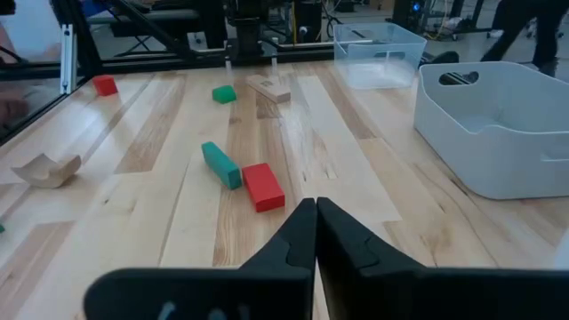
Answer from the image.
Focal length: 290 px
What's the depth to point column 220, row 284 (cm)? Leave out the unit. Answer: 3.3
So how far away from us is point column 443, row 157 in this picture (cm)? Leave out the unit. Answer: 33.9
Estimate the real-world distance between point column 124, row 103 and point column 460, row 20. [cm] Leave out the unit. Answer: 583.4
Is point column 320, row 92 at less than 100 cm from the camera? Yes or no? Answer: Yes
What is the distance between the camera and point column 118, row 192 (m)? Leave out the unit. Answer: 0.315
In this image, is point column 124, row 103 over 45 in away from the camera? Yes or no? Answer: No
